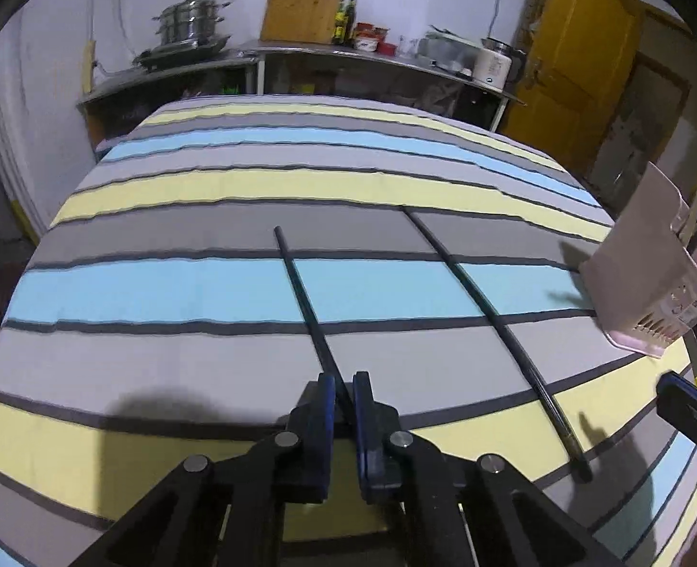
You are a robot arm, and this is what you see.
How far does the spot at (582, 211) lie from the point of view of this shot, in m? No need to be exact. Roughly 0.33 m
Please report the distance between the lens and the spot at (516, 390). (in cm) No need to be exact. Roughly 14 cm
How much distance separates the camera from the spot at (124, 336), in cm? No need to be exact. Roughly 12 cm
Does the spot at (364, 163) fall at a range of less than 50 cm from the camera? Yes
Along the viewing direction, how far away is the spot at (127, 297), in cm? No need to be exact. Roughly 13 cm
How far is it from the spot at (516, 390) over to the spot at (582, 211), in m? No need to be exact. Roughly 0.36 m
